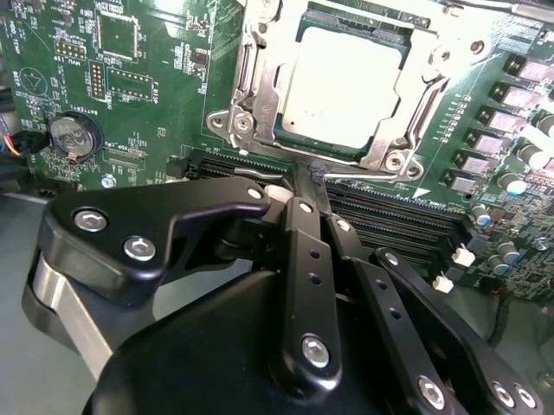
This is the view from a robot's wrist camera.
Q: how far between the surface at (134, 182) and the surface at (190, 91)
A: 61 millimeters.
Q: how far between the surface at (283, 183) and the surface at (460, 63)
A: 83 millimeters.
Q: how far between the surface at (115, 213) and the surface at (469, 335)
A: 95 millimeters.
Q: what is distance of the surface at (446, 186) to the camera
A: 164 millimeters.
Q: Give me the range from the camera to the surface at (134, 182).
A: 180 millimeters.
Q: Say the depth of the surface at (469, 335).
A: 91 millimeters.
